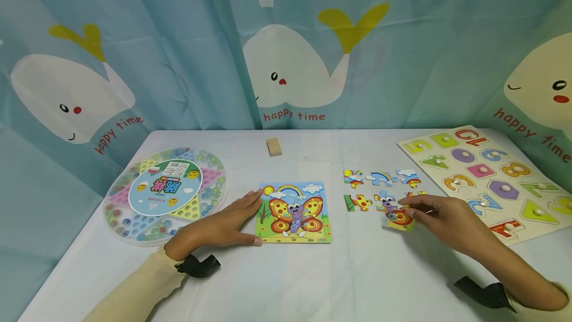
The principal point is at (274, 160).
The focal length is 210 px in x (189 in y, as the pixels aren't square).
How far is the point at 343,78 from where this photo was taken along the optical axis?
46.9cm

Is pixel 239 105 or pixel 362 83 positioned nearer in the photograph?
pixel 362 83

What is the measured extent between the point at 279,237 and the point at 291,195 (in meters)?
0.10

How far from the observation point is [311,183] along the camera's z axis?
489 mm

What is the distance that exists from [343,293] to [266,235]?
0.17m

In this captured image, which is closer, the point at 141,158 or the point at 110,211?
the point at 110,211

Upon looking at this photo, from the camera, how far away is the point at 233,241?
376 mm

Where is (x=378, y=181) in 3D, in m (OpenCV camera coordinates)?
(0.236, 0.053, 0.483)

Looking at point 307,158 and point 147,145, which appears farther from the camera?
point 147,145

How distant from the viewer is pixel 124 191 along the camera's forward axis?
1.640ft

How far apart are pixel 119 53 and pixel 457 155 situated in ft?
2.71

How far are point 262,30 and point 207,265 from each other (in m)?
0.48

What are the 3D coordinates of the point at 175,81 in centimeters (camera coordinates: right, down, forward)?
(-24.6, -21.9, 52.6)

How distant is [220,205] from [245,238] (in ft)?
0.34

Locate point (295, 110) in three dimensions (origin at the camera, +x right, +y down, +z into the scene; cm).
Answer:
(5.7, -15.2, 58.0)

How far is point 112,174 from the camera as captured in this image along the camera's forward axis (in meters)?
0.60

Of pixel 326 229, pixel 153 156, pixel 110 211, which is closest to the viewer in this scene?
pixel 326 229

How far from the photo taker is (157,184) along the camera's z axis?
0.50 meters

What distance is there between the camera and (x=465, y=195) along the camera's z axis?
1.446 ft

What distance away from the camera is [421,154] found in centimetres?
52.1

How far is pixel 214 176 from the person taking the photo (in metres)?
0.51

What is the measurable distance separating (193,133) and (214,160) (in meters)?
0.14

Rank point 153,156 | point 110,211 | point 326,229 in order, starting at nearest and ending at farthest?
1. point 326,229
2. point 110,211
3. point 153,156
